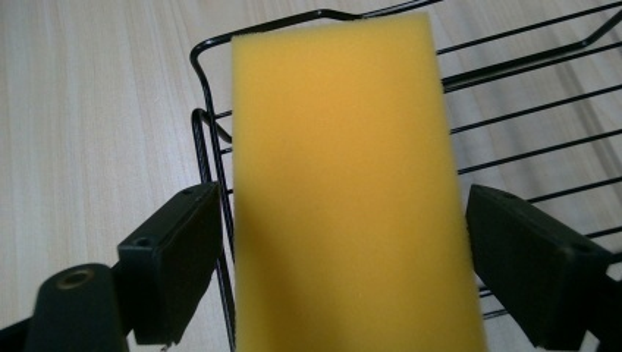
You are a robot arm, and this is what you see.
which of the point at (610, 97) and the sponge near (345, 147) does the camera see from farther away The point at (610, 97).
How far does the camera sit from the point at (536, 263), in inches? 2.6 inches.
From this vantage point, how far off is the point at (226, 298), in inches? 4.4 inches.
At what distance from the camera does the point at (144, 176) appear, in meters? 0.179 meters.
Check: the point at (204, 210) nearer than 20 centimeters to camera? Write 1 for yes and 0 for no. 1
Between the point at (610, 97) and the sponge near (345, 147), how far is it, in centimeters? 15.5 centimeters.
